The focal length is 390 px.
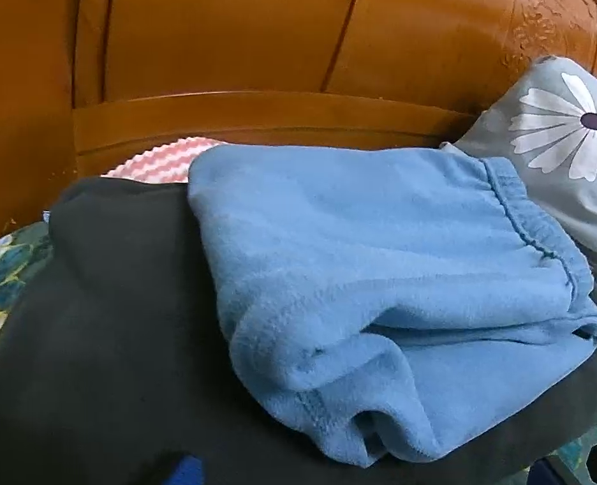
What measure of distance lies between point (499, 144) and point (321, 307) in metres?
0.48

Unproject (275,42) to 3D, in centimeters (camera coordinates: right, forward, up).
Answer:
(-3.3, 40.0, 22.7)

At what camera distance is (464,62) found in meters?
0.53

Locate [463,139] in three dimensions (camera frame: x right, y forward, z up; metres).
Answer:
(0.234, 0.533, 0.163)

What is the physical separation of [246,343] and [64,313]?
88 millimetres

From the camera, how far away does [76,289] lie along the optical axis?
5.74 inches

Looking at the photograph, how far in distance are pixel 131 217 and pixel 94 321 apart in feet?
0.22

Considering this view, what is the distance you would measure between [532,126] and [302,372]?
1.649 feet

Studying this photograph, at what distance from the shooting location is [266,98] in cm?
44.4

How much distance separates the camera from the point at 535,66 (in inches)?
17.87

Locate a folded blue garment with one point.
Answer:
[386,300]

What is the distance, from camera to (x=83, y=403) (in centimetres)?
10.6

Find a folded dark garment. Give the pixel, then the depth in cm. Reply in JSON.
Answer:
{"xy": [100, 370], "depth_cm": 11.6}

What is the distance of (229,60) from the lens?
1.283 feet

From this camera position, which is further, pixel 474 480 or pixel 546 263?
pixel 546 263

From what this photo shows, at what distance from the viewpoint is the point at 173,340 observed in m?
0.13

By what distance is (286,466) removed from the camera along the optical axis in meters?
0.10

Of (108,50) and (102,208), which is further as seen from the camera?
(108,50)

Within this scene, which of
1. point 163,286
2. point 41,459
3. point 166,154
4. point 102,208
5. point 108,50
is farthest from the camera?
point 166,154

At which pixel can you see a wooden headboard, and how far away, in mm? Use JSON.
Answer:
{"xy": [291, 19], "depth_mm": 389}
